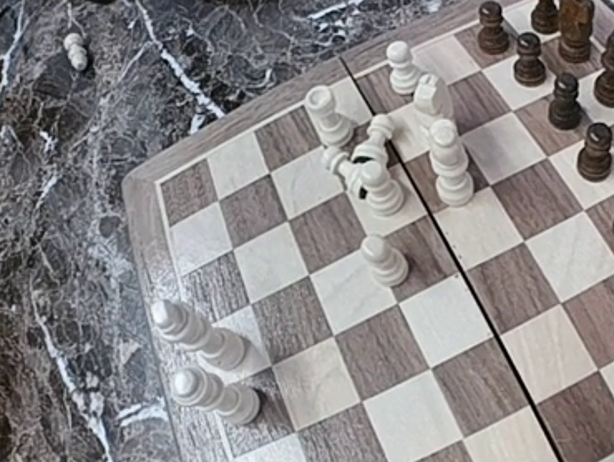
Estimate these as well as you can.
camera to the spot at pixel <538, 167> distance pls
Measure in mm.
234 mm
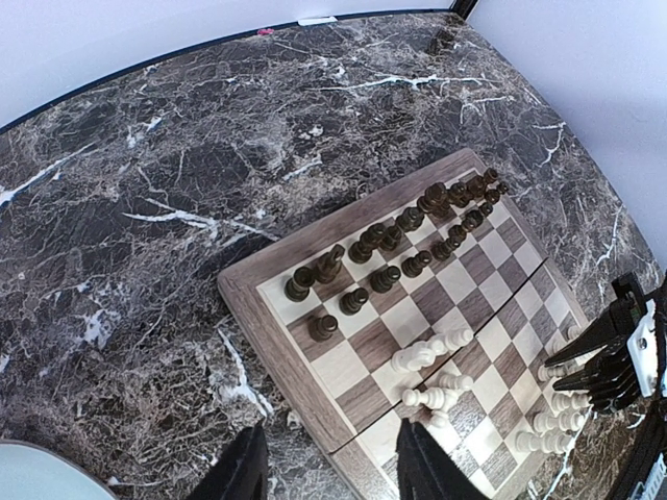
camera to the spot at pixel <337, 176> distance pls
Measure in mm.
322 mm
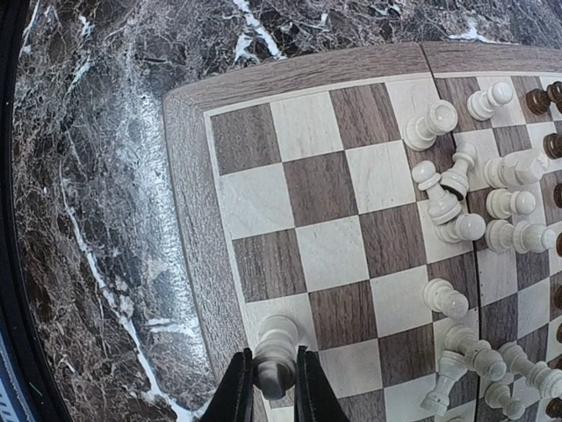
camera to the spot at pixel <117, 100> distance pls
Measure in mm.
172 mm
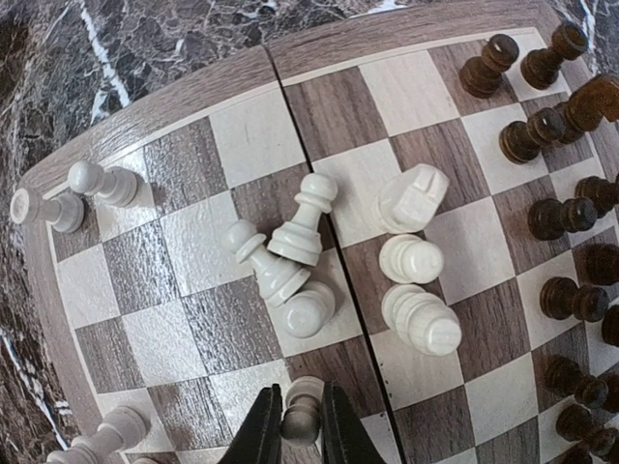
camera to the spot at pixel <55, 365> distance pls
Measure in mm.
120 mm
